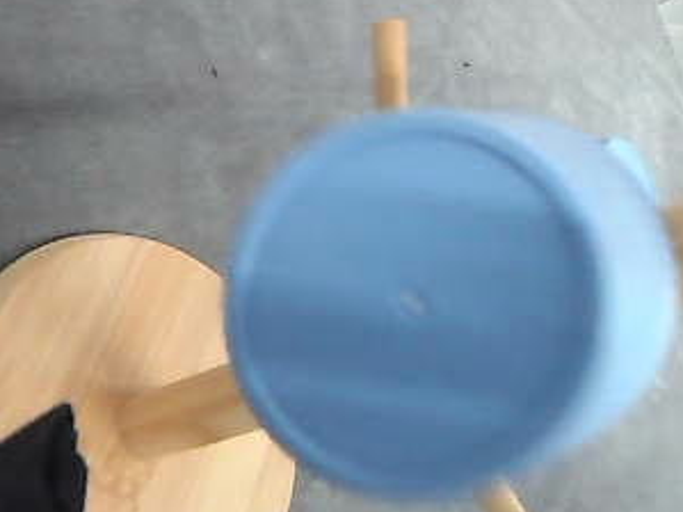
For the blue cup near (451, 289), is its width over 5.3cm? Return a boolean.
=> true
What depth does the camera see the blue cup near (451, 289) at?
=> 20cm
